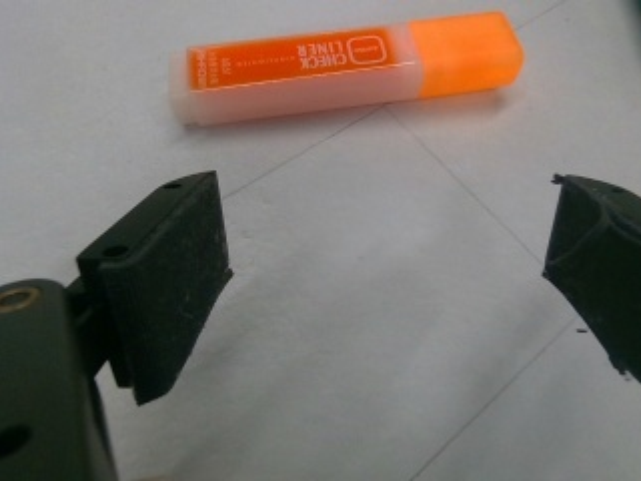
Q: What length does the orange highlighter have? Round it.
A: approx. 4 inches
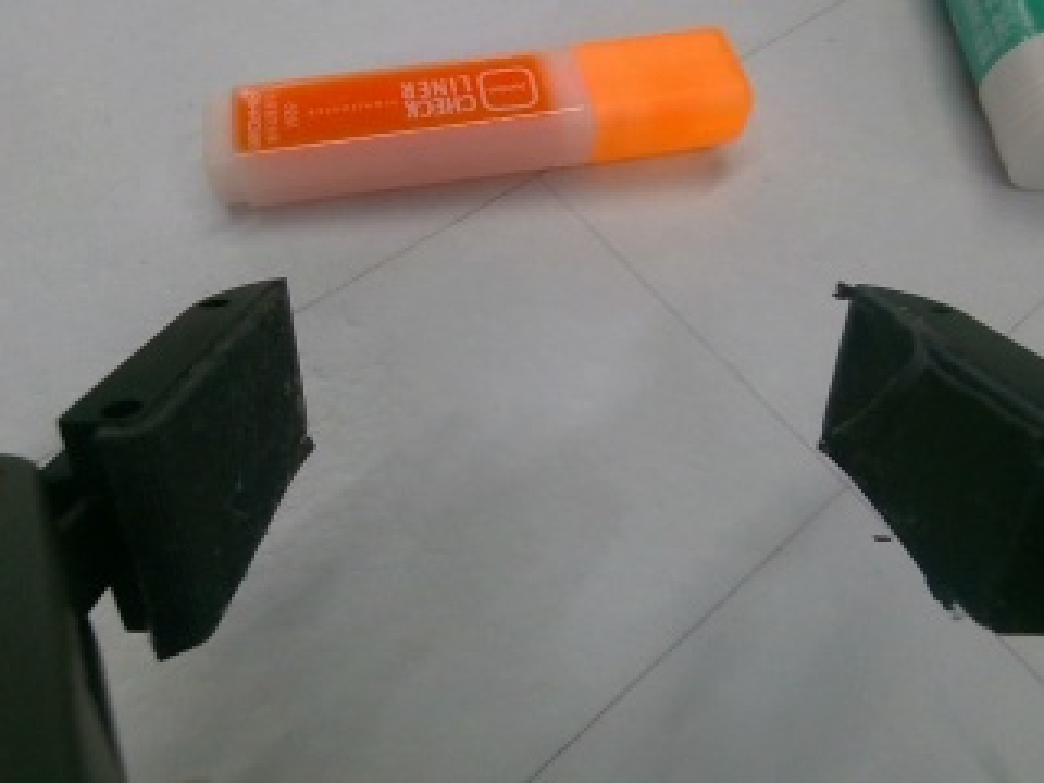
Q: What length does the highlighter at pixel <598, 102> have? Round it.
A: approx. 4 inches
